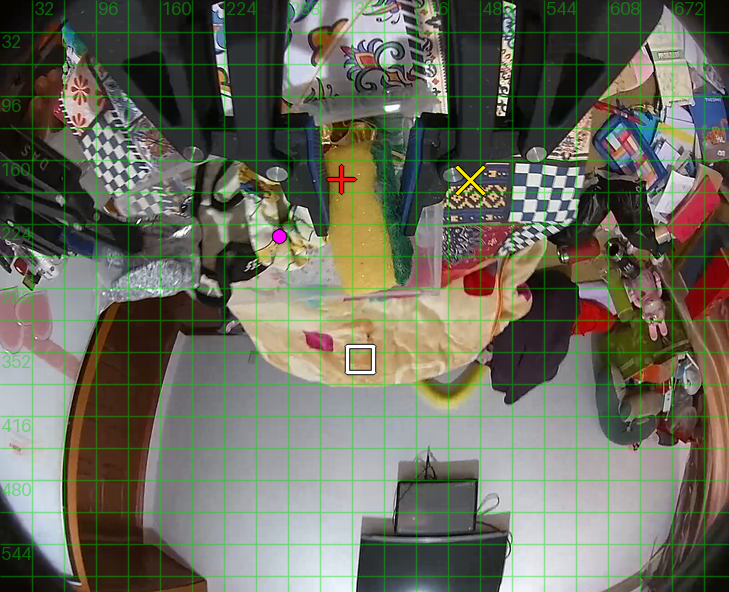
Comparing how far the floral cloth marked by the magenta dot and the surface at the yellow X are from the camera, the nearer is the floral cloth marked by the magenta dot.
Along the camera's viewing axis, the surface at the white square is 30 inches out.
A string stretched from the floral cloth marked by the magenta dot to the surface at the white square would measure 24 inches.
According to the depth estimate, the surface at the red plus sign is 4 inches from the camera.
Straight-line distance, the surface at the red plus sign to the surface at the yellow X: 7 inches.
